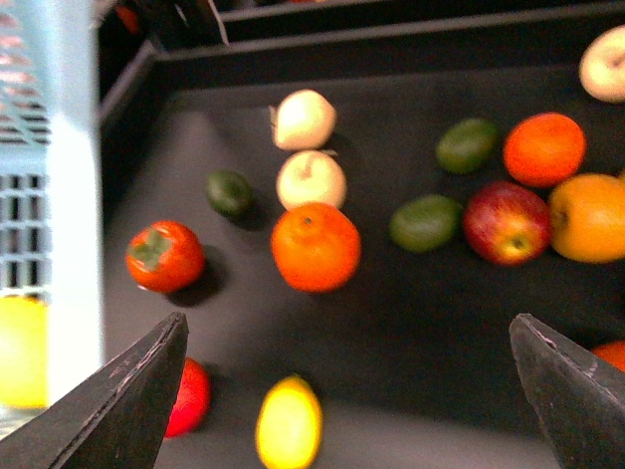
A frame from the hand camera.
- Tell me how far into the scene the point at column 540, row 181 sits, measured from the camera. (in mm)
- The point at column 540, row 181 sits about 453 mm away.
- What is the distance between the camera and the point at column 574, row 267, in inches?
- Around 16.5 in.
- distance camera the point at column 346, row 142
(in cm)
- Roughly 61.3 cm.
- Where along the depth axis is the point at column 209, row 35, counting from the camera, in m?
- 0.750 m.
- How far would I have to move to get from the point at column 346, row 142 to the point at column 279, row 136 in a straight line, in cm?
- Somewhere around 10.5 cm.
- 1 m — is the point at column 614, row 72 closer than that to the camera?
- yes
